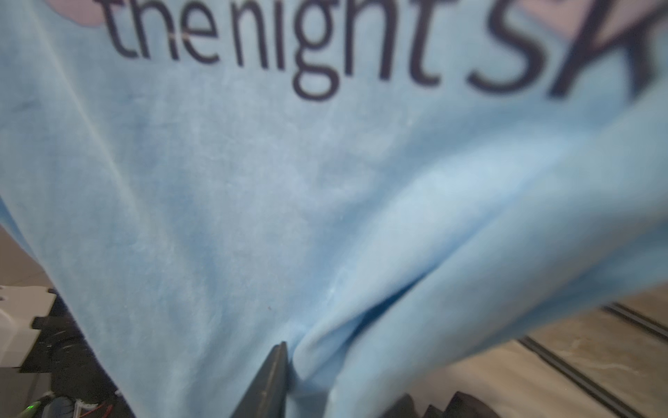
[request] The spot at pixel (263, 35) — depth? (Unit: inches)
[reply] Somewhere near 2.6 inches.
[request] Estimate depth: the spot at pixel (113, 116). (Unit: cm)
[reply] I'd estimate 9.1 centimetres.
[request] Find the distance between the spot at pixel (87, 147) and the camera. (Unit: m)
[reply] Estimated at 0.098 metres.
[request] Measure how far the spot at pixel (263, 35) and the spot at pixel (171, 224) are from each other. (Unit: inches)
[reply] The distance is about 3.0 inches.
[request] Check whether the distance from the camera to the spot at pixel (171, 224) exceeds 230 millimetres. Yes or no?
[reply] No
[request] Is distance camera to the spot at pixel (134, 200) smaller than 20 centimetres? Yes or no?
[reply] Yes
